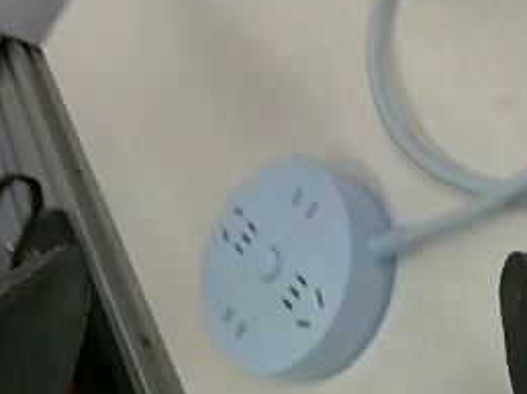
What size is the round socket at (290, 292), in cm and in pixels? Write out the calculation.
True size ≈ 9.6 cm
Edge pixels: (263, 374), (332, 168)
Apparent size = √((332 - 263)² + (374 - 168)²) = 217 px
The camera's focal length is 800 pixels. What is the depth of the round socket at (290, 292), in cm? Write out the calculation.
Depth = focal length · true size / apparent size = 800 · 9.6 / 217 = 35.4 cm
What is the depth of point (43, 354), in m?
0.131
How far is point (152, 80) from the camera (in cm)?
53.8
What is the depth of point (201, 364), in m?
0.427
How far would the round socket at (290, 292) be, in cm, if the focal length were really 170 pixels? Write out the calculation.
Depth = focal length · true size / apparent size = 170 · 9.6 / 217 = 7.5 cm
